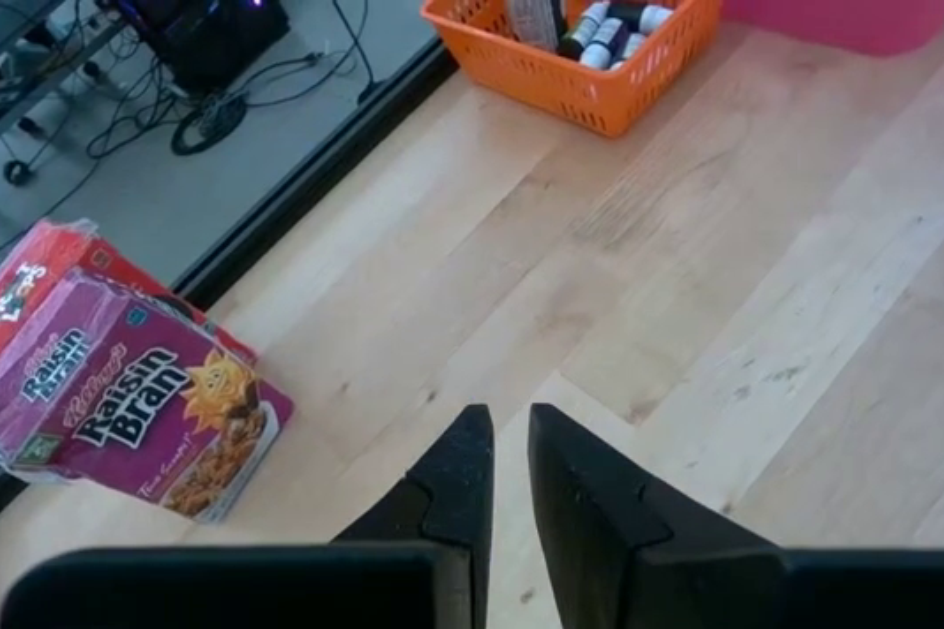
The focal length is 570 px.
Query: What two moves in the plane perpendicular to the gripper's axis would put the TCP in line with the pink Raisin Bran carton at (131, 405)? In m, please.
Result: left by 0.142 / down by 0.056
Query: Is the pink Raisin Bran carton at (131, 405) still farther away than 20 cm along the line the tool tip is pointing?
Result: No
